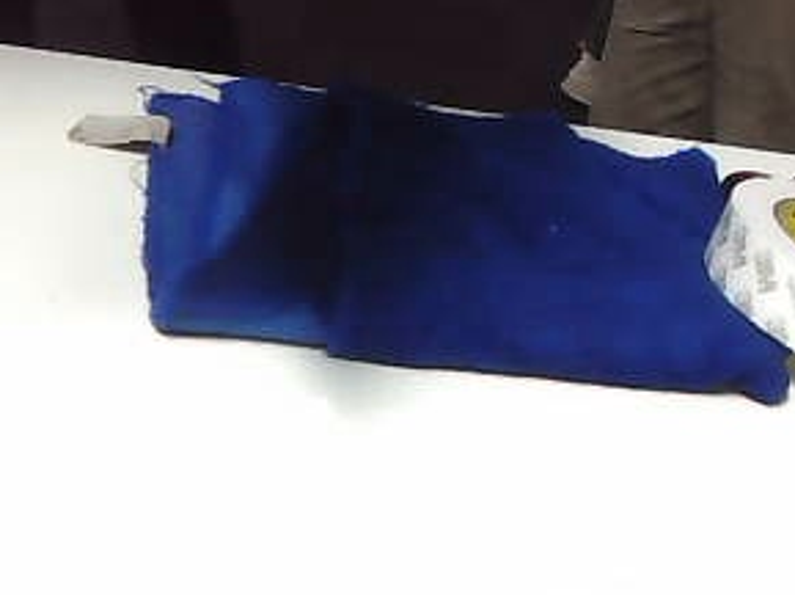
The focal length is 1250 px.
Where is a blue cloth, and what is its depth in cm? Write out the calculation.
Position in the image: (367, 227)
Endpoints: (146, 201), (701, 263)
Apparent size = √((701 − 146)² + (263 − 201)²) = 558 px
Real size ≈ 21.3 cm
Depth = focal length × real size / apparent size = 1250 × 21.3 / 558 = 47.7 cm
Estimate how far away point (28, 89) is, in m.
0.544
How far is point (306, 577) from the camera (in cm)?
32.3
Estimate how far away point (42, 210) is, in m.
0.463
